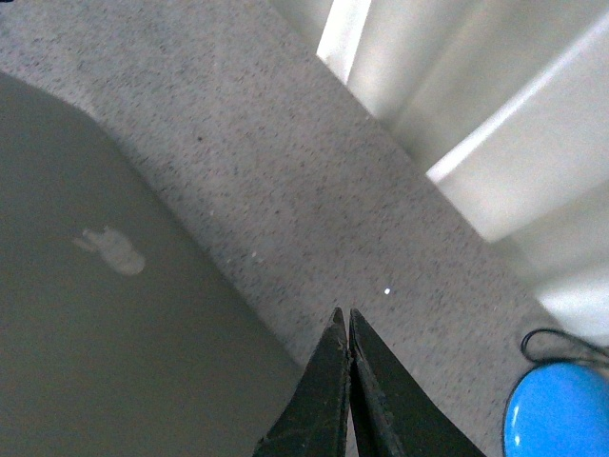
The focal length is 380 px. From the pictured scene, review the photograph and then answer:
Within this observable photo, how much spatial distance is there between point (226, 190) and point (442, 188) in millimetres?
207

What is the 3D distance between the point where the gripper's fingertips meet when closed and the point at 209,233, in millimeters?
220

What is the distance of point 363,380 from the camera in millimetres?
76

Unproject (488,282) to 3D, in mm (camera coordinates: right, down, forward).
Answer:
(170, 45, 348)

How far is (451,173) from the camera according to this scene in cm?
34.9

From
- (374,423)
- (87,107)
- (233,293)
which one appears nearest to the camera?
(374,423)

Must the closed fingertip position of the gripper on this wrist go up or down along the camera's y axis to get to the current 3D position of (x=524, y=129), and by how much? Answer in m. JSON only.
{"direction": "up", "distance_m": 0.097}

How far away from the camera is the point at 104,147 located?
11.86 inches

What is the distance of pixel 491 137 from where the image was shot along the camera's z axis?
29.4cm

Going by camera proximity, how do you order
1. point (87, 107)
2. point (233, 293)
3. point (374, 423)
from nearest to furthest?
point (374, 423) < point (233, 293) < point (87, 107)

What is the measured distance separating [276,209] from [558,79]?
0.22 metres

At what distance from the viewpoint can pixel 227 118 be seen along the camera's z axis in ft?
1.14

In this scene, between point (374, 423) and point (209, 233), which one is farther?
point (209, 233)

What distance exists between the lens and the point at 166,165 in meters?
0.32

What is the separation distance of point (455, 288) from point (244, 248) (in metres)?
0.19

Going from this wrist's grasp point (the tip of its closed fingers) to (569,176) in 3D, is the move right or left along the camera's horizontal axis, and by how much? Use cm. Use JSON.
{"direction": "right", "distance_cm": 18.0}

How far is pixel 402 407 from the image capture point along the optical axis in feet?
0.21

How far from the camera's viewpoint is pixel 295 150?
1.152 feet

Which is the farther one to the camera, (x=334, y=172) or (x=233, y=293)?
(x=334, y=172)

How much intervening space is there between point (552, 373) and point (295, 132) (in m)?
0.31

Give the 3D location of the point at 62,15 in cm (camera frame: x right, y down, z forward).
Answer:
(-22.5, -20.2, 34.8)

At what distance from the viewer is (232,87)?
36.1 cm

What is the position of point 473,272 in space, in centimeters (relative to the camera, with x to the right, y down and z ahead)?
(15.5, 3.6, 34.8)

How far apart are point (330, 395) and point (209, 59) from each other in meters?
0.37

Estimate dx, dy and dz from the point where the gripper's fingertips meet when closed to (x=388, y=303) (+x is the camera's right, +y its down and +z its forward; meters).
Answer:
(0.062, 0.036, 0.217)

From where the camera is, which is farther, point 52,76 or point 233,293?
point 52,76

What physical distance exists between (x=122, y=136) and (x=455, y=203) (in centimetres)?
30.9
